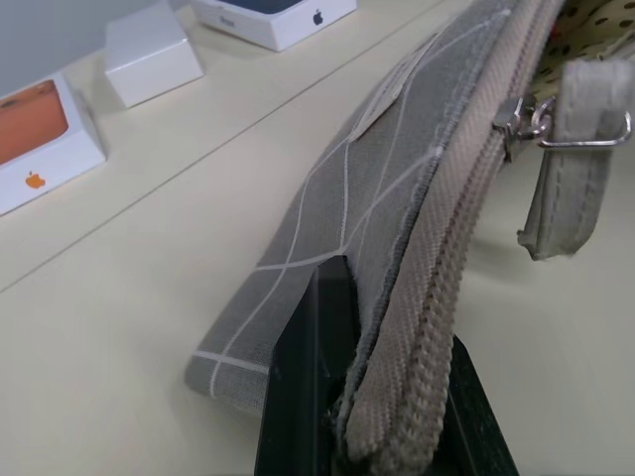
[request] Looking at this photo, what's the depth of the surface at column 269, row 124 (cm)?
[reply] 27.0 centimetres.
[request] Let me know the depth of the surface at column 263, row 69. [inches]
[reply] It's 13.1 inches away.
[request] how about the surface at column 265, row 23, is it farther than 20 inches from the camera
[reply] No
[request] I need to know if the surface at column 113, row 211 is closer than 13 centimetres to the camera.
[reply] No
